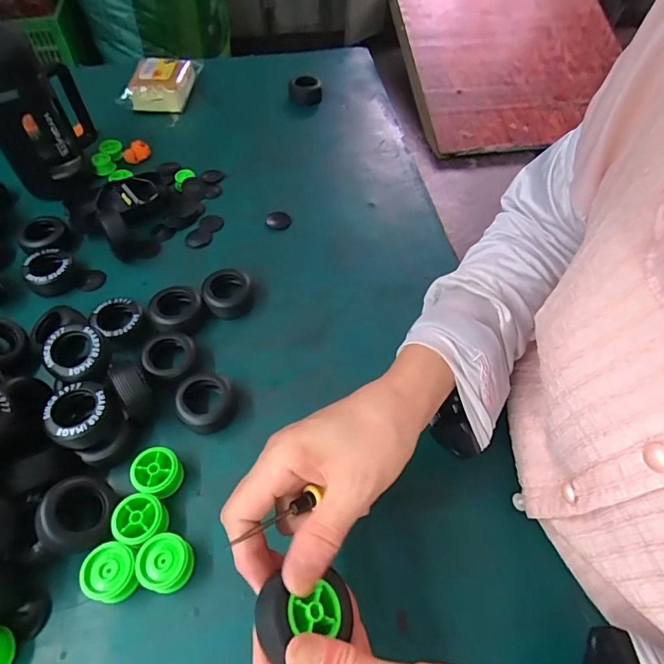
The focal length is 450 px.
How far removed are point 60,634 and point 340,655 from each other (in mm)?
204

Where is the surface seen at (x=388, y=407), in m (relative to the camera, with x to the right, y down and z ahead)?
(0.031, 0.042, 0.250)

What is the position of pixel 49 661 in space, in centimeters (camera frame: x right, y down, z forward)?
(-17.8, 20.8, 27.7)

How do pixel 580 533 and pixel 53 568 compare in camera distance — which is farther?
pixel 53 568

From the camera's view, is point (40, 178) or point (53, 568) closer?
point (53, 568)

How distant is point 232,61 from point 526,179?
517 mm

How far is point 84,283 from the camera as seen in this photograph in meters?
0.45

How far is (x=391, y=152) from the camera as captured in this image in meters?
0.59

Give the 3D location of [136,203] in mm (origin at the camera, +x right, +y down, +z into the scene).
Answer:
(-212, -139, 482)

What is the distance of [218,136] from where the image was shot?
1.925 feet

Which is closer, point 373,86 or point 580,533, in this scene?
point 580,533

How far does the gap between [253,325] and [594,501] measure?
12.06 inches

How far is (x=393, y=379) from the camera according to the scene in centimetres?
27.1

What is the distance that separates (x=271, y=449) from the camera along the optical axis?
9.68 inches

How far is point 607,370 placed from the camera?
8.79 inches

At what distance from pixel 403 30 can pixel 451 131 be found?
0.47 m

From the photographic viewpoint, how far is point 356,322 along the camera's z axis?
0.44m

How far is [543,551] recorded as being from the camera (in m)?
0.32

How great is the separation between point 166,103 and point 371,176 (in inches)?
11.68

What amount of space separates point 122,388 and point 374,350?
0.721 feet

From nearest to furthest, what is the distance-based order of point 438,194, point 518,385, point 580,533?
point 580,533, point 518,385, point 438,194

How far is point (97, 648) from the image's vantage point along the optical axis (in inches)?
11.09

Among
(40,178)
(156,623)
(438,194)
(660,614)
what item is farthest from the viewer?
(438,194)
